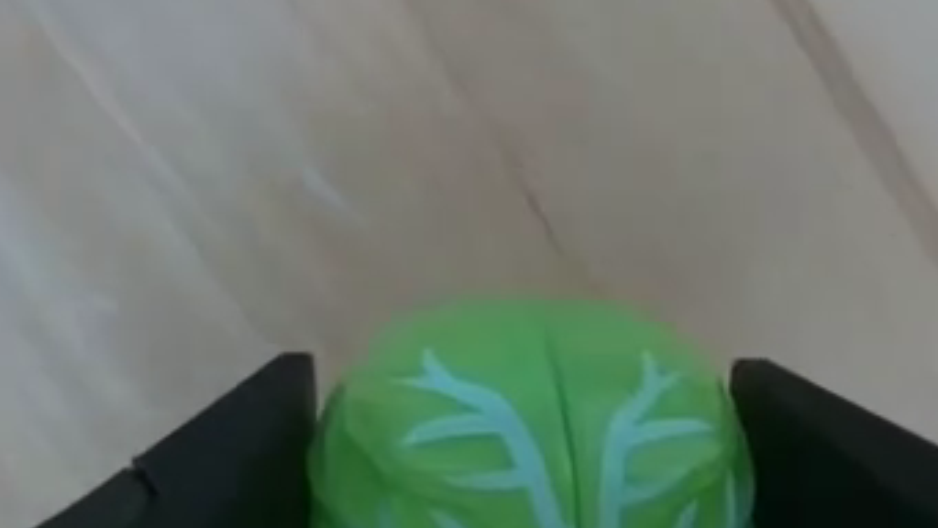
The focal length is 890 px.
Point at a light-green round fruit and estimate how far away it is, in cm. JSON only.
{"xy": [524, 507], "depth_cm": 8.6}
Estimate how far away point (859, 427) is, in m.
0.09
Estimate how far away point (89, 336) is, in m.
0.14
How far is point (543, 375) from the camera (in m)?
0.09
